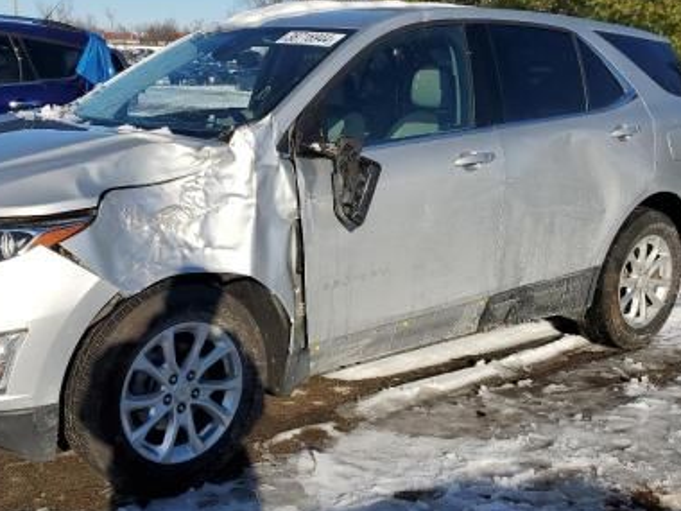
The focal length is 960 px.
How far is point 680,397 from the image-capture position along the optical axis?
4.74 meters

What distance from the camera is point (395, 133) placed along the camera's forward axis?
4121 millimetres

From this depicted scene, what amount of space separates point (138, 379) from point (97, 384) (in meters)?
0.17

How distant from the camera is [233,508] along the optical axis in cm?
337

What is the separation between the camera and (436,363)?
5116mm

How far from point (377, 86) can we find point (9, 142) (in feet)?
5.00

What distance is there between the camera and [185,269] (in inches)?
131

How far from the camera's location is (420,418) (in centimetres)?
431

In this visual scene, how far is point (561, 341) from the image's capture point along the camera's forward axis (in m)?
5.62

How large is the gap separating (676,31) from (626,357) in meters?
23.8

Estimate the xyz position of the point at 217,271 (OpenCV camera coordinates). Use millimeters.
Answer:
(-440, 58, 3411)

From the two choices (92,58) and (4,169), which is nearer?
(4,169)

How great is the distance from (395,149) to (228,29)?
1.14 m

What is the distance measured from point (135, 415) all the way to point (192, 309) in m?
0.43

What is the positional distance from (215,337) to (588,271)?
2378 mm

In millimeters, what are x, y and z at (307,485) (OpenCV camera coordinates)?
(-124, 861, 3571)

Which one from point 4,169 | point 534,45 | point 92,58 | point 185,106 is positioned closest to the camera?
point 4,169

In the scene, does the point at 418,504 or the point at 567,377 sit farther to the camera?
the point at 567,377

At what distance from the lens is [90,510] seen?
333cm

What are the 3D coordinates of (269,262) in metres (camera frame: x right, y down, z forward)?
(-0.27, 0.03, 3.58)

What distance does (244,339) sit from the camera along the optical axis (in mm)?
3550

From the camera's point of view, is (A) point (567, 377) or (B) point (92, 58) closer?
(A) point (567, 377)

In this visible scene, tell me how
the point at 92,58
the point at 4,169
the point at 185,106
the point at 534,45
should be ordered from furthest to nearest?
the point at 92,58 → the point at 534,45 → the point at 185,106 → the point at 4,169
